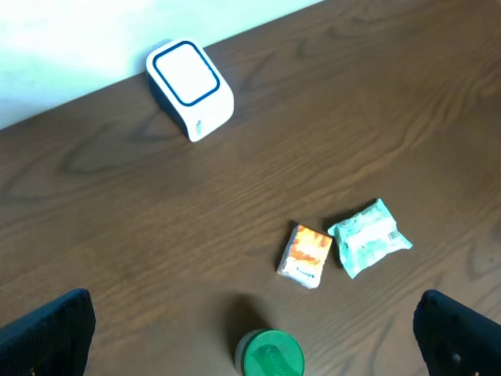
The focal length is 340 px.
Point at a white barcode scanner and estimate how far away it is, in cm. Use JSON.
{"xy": [190, 89], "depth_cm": 48.0}
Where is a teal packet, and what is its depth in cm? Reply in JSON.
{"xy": [368, 238], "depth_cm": 49.0}
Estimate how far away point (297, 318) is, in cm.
45.7
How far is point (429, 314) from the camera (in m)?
0.088
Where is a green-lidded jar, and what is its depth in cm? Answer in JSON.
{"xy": [268, 353], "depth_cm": 35.8}
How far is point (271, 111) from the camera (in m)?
0.574
